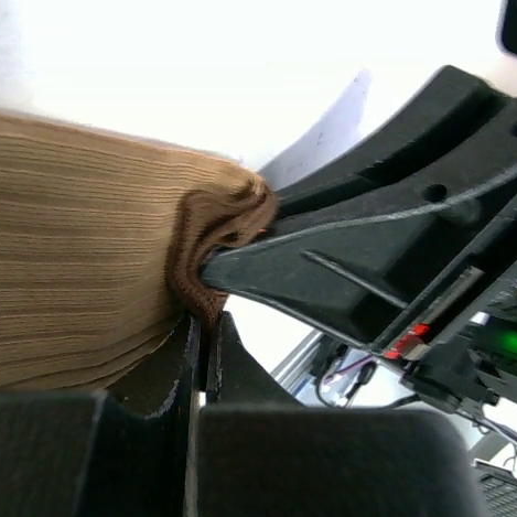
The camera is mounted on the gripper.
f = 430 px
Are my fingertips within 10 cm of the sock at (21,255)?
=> Yes
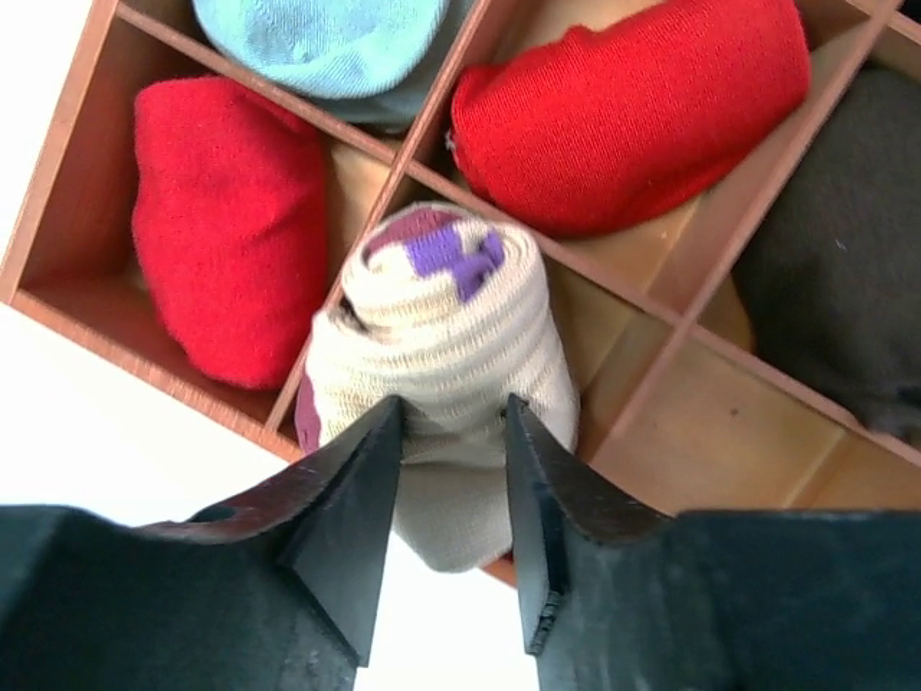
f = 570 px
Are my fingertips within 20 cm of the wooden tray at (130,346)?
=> Yes
